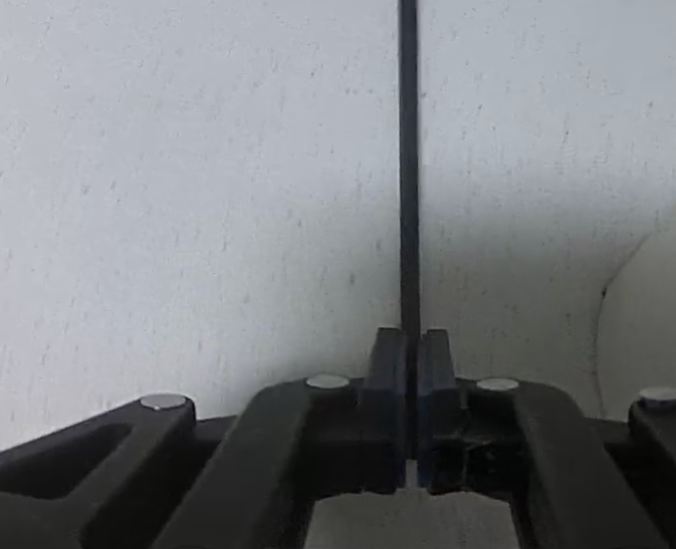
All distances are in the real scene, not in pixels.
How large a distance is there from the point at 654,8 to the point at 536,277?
125 mm

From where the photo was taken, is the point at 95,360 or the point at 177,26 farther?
the point at 177,26

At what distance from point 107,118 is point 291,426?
0.129 metres

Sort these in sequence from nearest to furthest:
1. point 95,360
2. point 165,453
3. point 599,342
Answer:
point 165,453 < point 95,360 < point 599,342

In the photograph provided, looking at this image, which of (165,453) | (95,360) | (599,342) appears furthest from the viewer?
(599,342)

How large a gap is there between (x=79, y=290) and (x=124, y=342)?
0.056 ft

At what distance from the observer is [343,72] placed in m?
0.214

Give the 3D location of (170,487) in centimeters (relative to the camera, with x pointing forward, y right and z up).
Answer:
(9.0, -2.1, -2.6)

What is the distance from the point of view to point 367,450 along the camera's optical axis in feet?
0.344

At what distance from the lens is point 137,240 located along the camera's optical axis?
186 mm

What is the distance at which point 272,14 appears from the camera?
216 mm

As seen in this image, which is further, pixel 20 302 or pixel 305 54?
pixel 305 54

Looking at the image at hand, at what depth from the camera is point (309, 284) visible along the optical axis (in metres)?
0.190

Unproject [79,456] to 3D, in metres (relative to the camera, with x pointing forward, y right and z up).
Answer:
(0.090, -0.032, -0.023)

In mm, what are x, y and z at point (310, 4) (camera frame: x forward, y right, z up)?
(220, -9, 81)

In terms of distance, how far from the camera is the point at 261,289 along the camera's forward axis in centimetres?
18.8

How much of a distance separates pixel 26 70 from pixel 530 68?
0.501ft

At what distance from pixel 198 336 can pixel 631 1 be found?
0.629 ft

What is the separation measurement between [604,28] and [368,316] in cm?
13.6

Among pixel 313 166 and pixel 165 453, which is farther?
pixel 313 166

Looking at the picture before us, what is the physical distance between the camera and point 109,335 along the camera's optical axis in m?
0.177

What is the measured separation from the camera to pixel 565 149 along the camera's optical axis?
219 millimetres

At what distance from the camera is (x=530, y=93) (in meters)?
0.224
